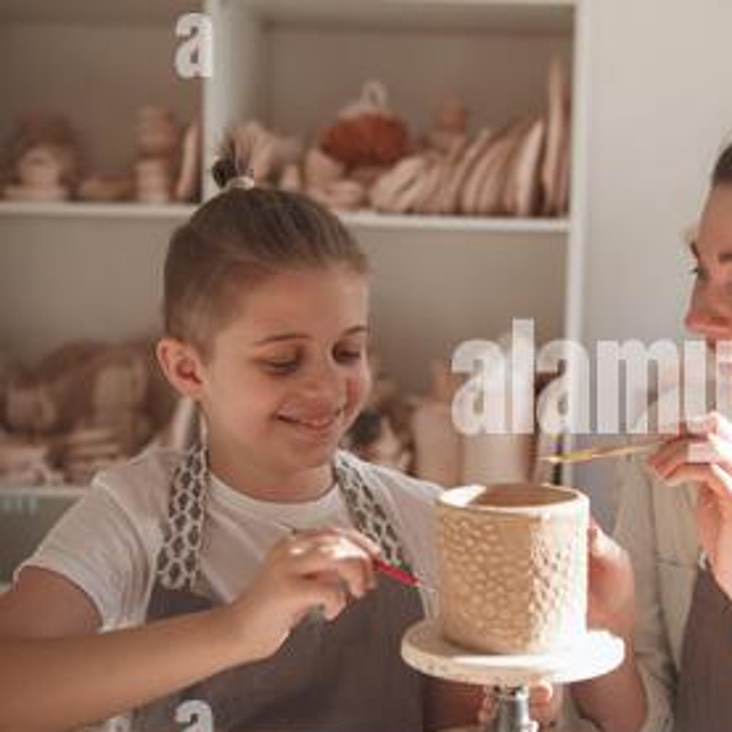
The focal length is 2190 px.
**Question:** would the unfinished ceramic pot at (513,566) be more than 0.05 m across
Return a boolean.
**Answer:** True

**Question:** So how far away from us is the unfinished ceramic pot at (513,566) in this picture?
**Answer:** 1.43 m.

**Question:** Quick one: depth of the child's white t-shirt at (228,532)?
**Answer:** 1.82 m.

